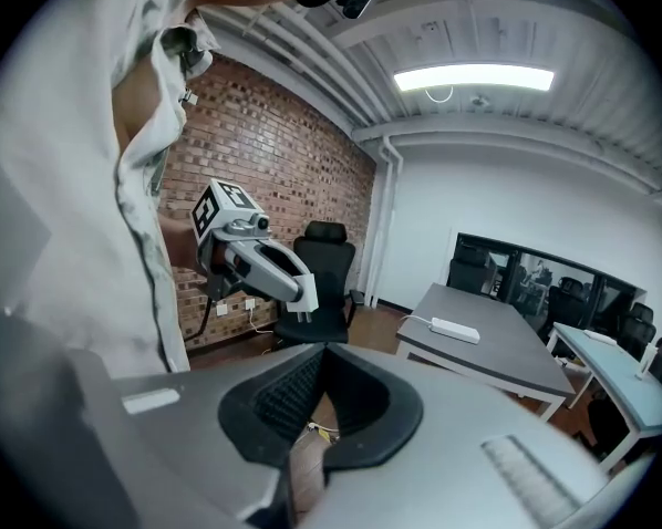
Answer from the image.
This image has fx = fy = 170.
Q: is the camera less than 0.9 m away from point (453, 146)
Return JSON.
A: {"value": false}
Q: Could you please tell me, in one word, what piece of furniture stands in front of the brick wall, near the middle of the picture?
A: Chair
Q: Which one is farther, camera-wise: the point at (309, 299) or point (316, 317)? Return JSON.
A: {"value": "point (316, 317)"}
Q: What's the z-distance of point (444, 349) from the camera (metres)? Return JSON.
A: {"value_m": 0.49}
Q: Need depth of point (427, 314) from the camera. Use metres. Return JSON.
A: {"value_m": 0.75}
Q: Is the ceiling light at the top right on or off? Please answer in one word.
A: On
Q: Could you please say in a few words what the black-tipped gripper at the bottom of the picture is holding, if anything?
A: Nothing
